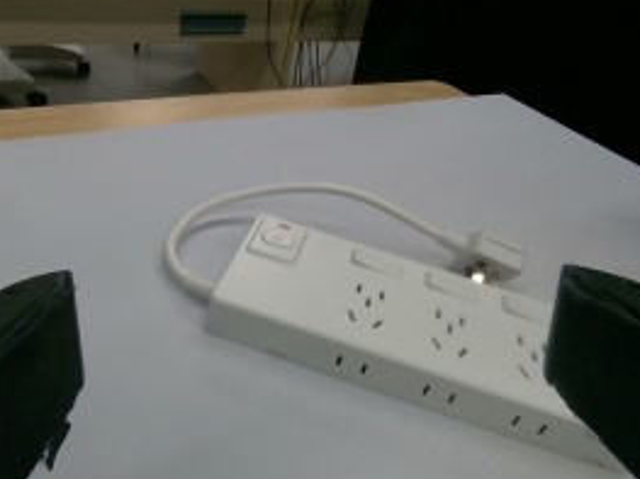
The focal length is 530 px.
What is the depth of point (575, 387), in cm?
8.5
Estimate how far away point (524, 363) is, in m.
0.264
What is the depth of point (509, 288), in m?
0.355
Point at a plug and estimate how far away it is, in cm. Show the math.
Position in the image: (487, 261)
Endpoints: (466, 249), (517, 274)
Size in pixels = √((517 - 466)² + (274 - 249)²) = 57 px
True size ≈ 3.5 cm
Distance = focal length · true size / size in pixels = 530 · 3.5 / 57 = 32.5 cm
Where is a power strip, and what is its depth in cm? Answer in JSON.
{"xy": [427, 336], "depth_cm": 26.6}
